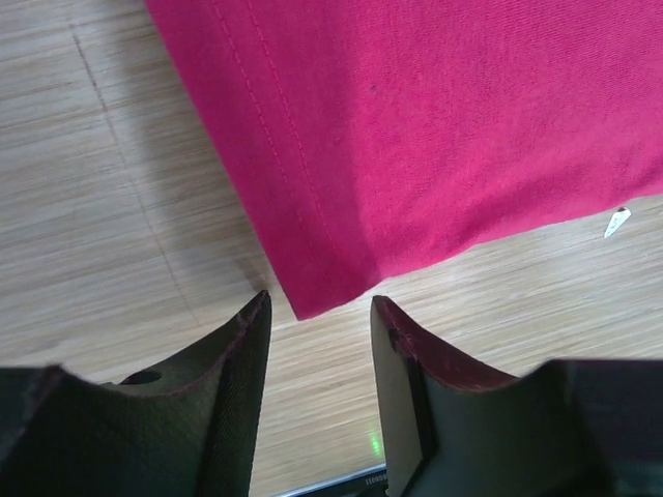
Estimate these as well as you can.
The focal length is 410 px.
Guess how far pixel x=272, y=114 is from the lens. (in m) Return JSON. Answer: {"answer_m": 0.102}
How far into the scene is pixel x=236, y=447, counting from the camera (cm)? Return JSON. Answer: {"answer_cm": 8.6}
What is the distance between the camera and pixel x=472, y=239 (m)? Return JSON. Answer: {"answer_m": 0.148}
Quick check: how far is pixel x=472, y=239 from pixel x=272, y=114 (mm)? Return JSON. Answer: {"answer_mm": 86}
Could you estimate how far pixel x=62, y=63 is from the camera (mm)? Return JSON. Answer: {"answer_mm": 85}
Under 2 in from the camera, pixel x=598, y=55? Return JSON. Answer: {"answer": false}
